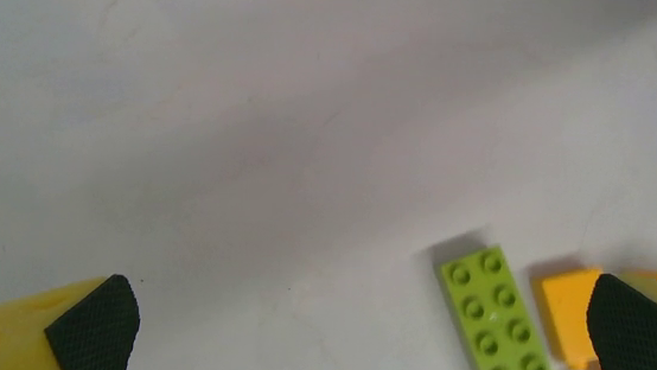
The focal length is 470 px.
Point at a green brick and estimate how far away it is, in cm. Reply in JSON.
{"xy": [501, 337], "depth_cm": 21.1}
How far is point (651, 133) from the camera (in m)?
0.265
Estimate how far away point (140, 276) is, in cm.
23.5
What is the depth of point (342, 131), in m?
0.261
